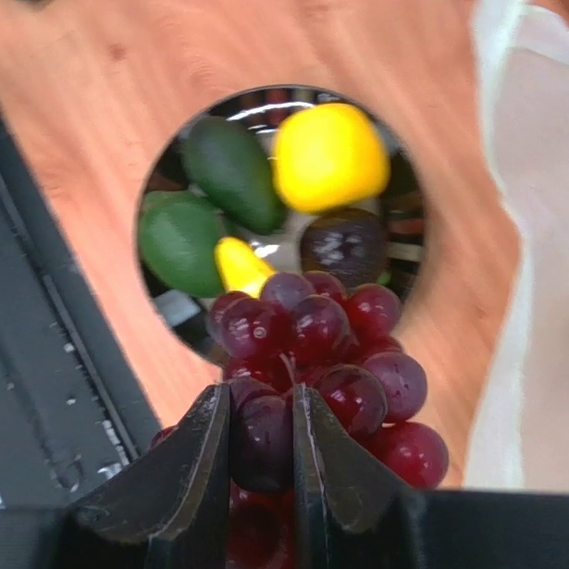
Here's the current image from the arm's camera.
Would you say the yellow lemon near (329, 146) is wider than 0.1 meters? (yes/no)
No.

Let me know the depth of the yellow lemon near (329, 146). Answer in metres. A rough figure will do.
About 0.40 meters.

